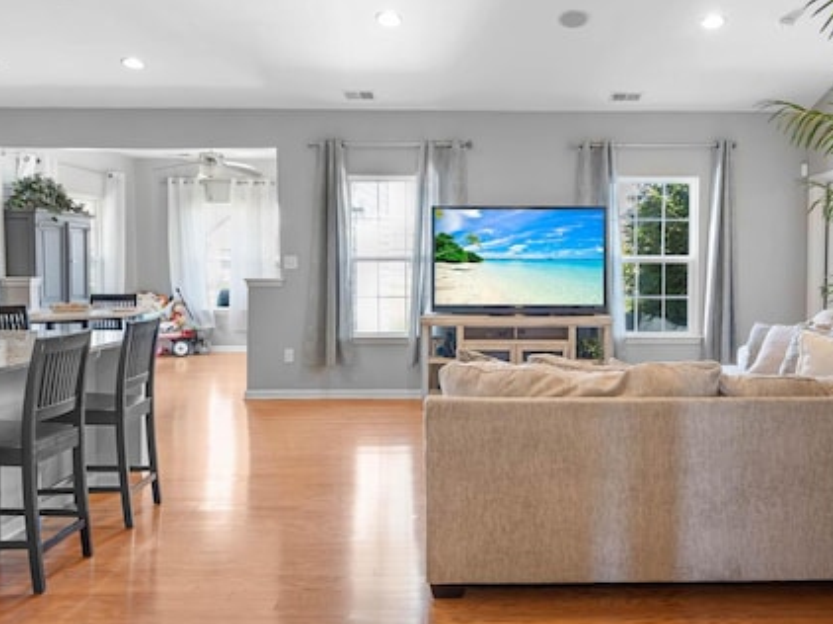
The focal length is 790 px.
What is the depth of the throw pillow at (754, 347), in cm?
515.2
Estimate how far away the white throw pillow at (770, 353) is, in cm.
462.1
